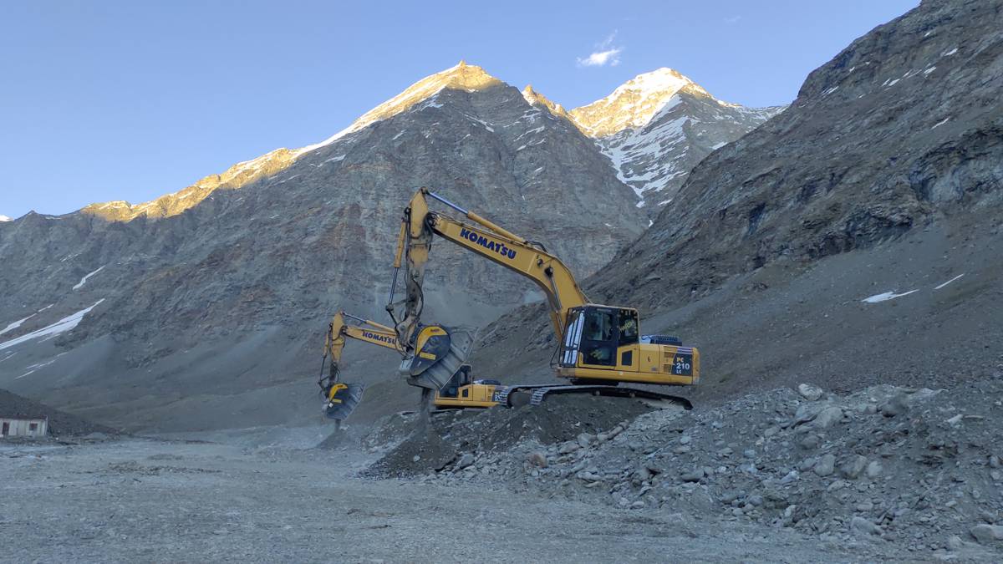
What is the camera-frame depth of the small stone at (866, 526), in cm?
903.1
